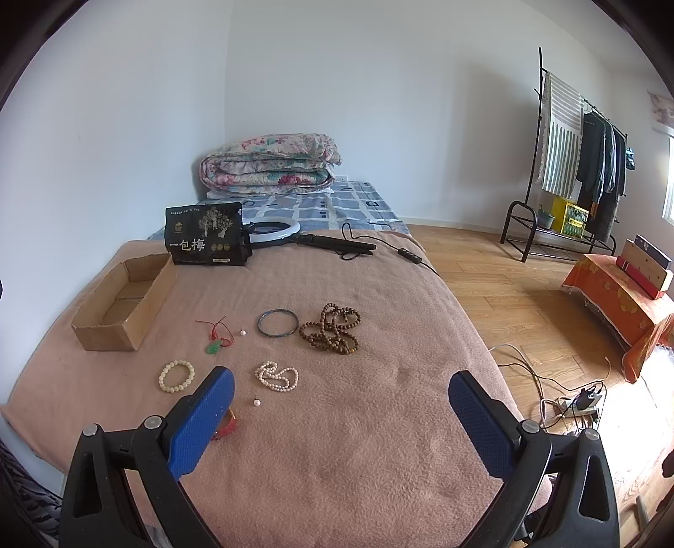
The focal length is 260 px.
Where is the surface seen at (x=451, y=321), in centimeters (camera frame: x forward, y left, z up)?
(45.0, -21.1, -5.2)

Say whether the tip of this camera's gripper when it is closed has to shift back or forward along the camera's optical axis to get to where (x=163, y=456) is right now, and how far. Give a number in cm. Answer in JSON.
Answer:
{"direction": "back", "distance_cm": 7.9}

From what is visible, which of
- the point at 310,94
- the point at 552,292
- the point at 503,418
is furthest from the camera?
the point at 310,94

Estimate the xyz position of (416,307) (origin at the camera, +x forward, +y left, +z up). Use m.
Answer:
(0.479, -0.149, -0.028)

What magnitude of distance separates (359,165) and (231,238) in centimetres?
138.3

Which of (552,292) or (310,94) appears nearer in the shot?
(552,292)

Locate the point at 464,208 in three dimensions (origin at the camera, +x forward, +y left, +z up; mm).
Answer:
(1841, -1023, 686)

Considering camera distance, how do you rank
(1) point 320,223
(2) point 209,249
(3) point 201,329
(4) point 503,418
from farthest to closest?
(1) point 320,223 > (2) point 209,249 > (3) point 201,329 > (4) point 503,418

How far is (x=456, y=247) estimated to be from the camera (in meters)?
1.611

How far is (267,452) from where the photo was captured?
0.246m

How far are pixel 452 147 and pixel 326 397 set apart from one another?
1.946 metres

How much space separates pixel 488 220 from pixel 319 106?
1620mm

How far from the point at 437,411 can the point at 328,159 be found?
1226 mm

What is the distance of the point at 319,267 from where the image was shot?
0.600 m

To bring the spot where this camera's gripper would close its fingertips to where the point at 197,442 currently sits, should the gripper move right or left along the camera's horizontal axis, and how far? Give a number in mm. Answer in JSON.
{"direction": "left", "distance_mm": 51}

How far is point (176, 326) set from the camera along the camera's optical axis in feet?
1.321

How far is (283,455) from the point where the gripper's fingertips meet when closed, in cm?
19.6

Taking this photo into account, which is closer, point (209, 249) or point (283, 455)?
point (283, 455)

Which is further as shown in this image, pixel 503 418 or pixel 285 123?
pixel 285 123

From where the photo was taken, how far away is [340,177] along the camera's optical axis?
169.7cm

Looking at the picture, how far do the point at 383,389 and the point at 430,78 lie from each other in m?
1.982

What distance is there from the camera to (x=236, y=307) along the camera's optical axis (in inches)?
18.13

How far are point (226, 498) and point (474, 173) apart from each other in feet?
7.293

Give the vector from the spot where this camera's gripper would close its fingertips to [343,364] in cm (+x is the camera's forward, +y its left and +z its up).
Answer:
(23.3, -0.7, -6.6)

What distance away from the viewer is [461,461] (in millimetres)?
233

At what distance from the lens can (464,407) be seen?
0.293 feet

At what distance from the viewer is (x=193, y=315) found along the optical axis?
1.412ft
